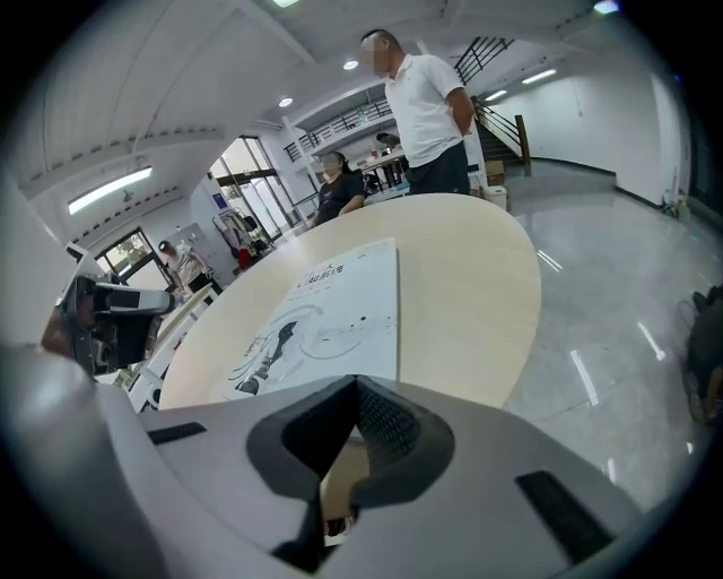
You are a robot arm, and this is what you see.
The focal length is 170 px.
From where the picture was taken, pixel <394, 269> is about 9 in away.
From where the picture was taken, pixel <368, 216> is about 23 in away.
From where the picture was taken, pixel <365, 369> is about 5 in away.
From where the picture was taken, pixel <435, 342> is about 5 in away.
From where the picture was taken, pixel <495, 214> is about 10 in away.
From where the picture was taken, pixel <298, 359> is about 7 in away.
